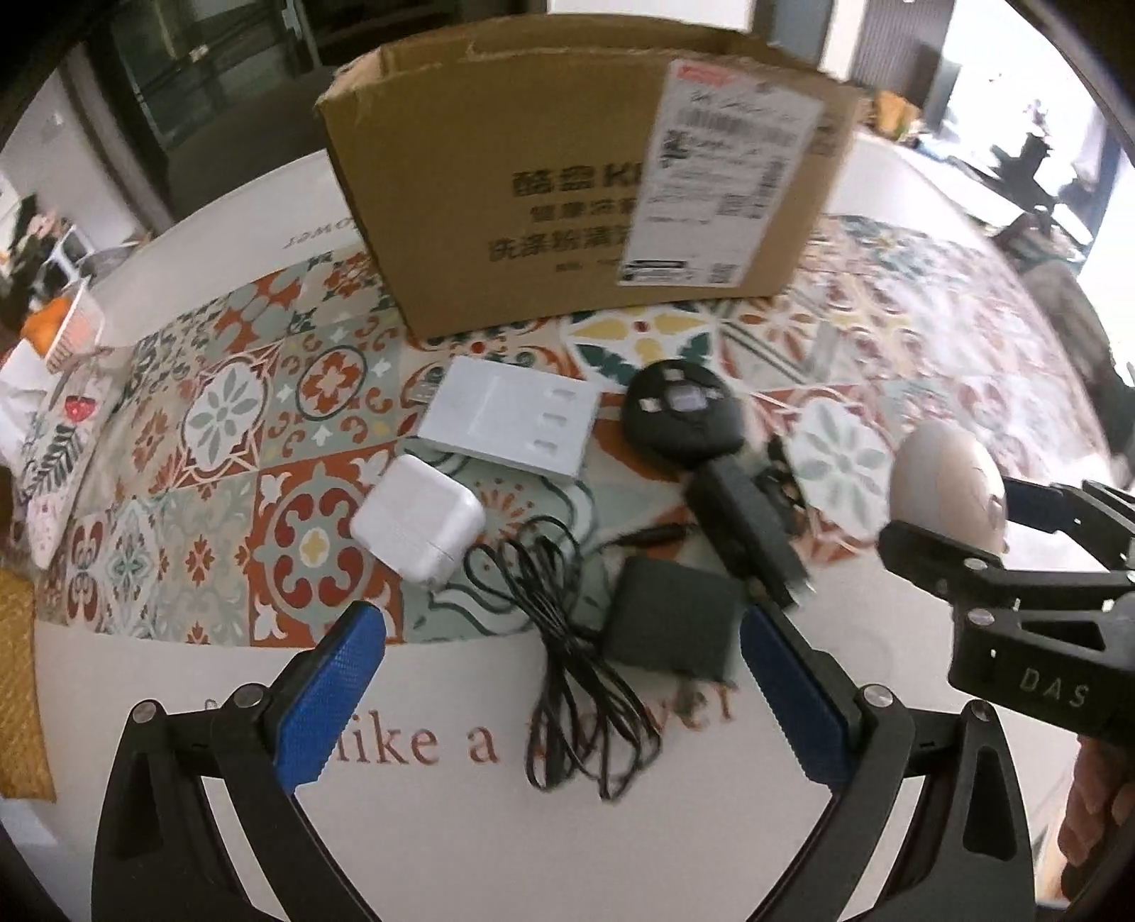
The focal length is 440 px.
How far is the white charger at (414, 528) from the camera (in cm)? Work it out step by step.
True size ≈ 4.3 cm
Edges: (388, 566), (450, 477)
Size in the image = √((450 - 388)² + (566 - 477)²) = 108 px
Distance from the camera = focal length · true size / size in the image = 440 · 4.3 / 108 = 17.5 cm
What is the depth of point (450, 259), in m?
0.18
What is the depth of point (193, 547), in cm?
19.3
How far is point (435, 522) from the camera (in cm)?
16.5
